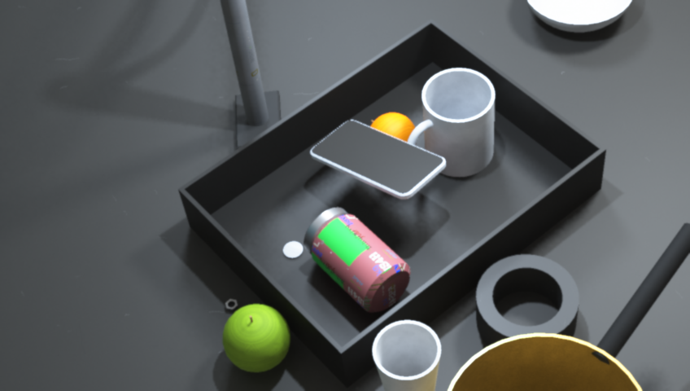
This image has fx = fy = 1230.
Along the camera's viewing axis, the mug near x=458, y=136 is 1.44 m out.
The depth of the spot at pixel x=326, y=348 is 1.32 m.
The camera sees the coin near x=293, y=250 at a depth of 1.46 m.
In camera coordinates, the jar near x=356, y=260 has a depth of 1.36 m.
The spot at pixel x=464, y=239 is more remote from the camera than the spot at pixel x=551, y=339 by 0.21 m.
